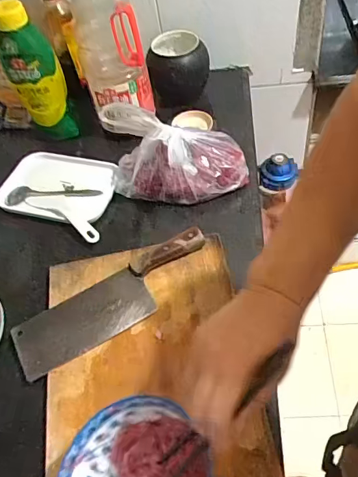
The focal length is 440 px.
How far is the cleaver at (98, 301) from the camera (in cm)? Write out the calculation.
Edge pixels: (17, 355), (205, 243)
Real span: about 30.2 cm
Span in pixels = sqrt((205 - 17)^2 + (355 - 243)^2) = 219 px
Depth = focal length * real span / span in pixels = 440 * 30.2 / 219 = 60.7 cm
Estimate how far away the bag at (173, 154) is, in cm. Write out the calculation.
Edge pixels: (100, 122), (247, 166)
Real span: about 24.8 cm
Span in pixels = sqrt((247 - 100)^2 + (166 - 122)^2) = 153 px
Depth = focal length * real span / span in pixels = 440 * 24.8 / 153 = 71.3 cm
